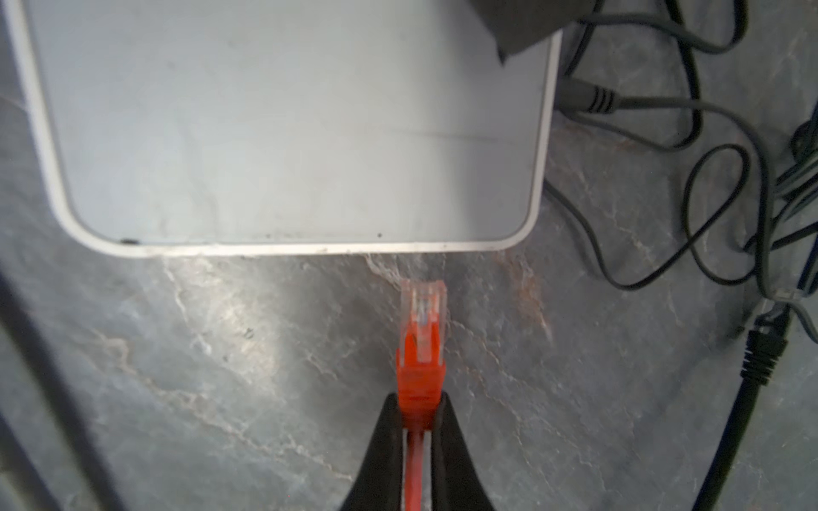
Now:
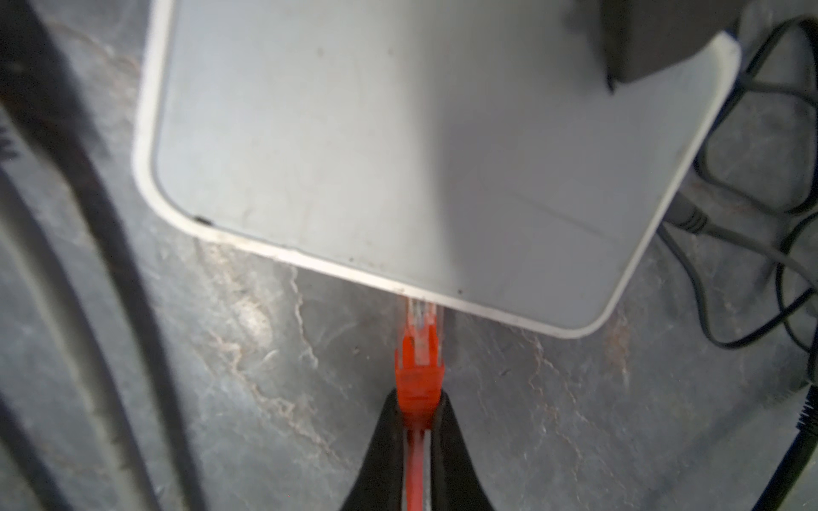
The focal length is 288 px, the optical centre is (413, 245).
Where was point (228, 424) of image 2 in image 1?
[131, 422]
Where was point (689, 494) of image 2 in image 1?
[650, 446]
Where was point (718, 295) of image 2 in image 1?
[625, 235]
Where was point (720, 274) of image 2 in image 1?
[621, 213]
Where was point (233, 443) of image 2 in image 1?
[140, 442]
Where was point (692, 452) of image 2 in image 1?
[641, 401]
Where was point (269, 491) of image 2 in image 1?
[189, 488]
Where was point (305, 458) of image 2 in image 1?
[221, 449]
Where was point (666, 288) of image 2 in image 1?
[566, 235]
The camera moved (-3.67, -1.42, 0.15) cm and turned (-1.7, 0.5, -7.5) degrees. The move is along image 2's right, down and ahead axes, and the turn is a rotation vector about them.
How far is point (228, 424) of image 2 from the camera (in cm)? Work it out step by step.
Match in image 1: (131, 422)
Lens distortion: small, but non-square pixels can throw off triangulation
Depth by eye ≈ 8.6 cm
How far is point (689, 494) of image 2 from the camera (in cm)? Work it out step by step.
Match in image 1: (650, 446)
Lens distortion: small, but non-square pixels can throw off triangulation
Depth by eye ≈ 14.9 cm
